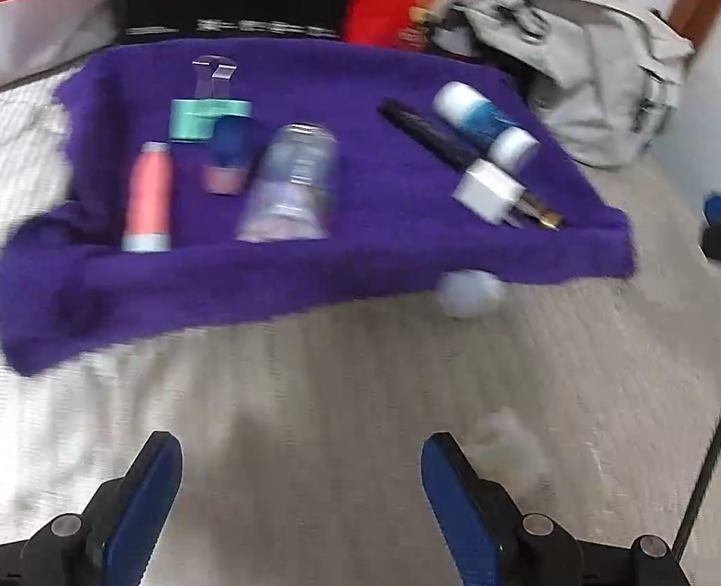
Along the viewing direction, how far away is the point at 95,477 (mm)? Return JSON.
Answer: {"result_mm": 127}
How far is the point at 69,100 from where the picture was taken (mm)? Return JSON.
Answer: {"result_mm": 206}
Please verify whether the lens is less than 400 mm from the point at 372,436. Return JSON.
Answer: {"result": true}
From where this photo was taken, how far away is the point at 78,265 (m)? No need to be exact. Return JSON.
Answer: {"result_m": 0.13}
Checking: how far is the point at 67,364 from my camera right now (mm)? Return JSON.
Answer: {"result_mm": 147}
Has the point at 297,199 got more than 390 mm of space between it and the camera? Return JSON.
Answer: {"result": false}
